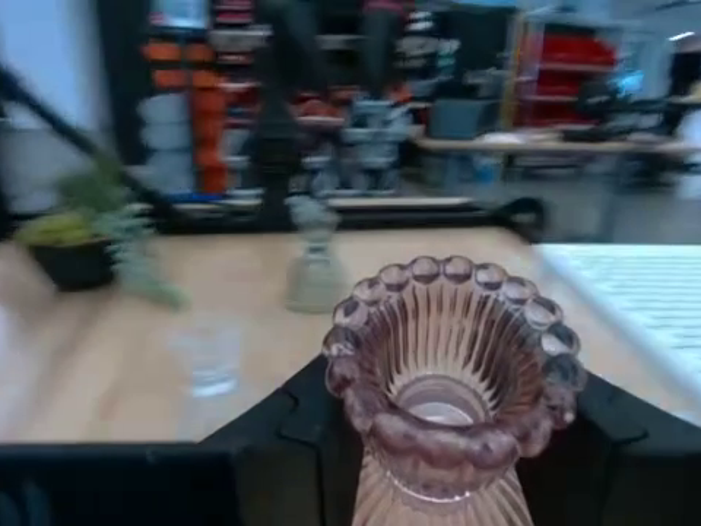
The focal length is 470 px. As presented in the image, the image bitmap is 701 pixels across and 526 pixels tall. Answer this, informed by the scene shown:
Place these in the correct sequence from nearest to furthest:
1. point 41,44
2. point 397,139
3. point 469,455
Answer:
point 469,455
point 397,139
point 41,44

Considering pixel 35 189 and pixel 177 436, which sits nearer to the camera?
pixel 177 436

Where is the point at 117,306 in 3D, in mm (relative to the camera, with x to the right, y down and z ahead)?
(-237, 44, 498)

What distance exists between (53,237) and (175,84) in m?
2.316

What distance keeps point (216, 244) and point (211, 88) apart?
2.086 meters

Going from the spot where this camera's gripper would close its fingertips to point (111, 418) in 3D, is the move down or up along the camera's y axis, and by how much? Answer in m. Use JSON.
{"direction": "down", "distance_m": 0.090}

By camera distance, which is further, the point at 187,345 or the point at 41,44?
the point at 41,44

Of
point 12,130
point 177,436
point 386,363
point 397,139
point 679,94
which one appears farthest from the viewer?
point 679,94

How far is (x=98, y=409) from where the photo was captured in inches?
13.79

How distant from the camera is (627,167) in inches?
109.51

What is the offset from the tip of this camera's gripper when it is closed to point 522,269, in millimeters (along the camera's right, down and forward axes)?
(207, -11, 496)

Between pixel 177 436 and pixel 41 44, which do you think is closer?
pixel 177 436

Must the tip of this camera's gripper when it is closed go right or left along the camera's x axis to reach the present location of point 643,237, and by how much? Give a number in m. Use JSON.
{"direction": "right", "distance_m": 2.077}

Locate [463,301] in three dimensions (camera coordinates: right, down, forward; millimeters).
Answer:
(21, 7, 85)

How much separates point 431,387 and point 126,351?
0.396m

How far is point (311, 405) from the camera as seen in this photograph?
6.9 cm

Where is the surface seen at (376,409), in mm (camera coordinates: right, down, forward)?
(4, 21, 68)

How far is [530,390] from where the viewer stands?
0.256 ft

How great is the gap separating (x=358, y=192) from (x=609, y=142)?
55.07 inches

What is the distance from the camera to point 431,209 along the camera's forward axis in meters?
0.802

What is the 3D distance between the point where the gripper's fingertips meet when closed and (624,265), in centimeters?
20.8

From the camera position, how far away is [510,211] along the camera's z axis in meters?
0.767

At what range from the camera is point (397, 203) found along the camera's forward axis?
0.834 metres

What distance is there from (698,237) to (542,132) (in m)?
1.666

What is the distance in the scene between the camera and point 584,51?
445.6 cm

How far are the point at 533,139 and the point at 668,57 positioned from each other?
325.4 cm

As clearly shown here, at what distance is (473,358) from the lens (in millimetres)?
86
